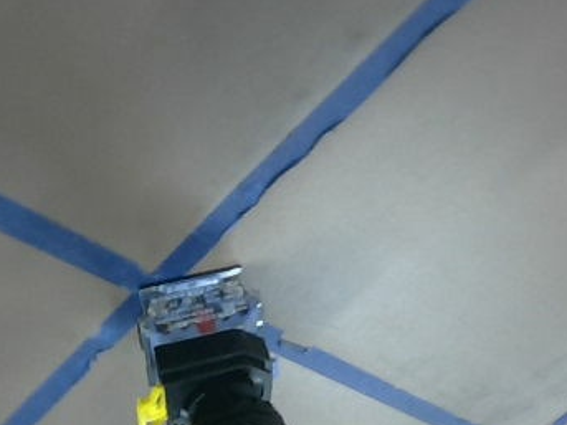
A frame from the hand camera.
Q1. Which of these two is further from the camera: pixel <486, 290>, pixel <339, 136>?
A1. pixel <486, 290>

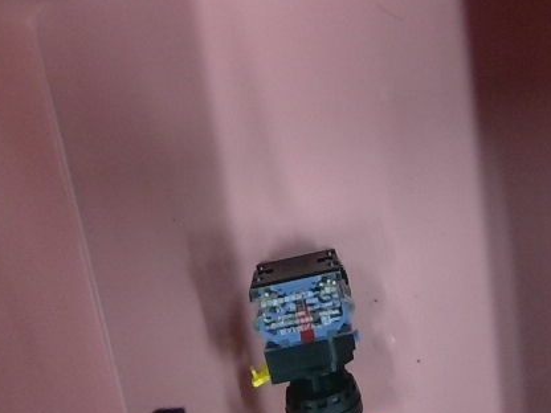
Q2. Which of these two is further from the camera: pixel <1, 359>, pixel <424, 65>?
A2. pixel <424, 65>

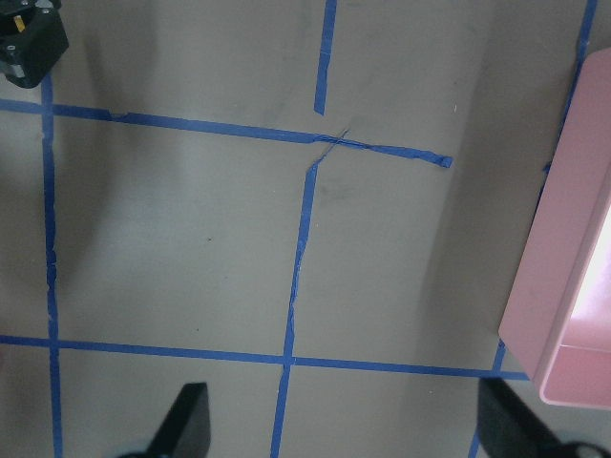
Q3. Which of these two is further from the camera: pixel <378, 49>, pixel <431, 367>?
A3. pixel <431, 367>

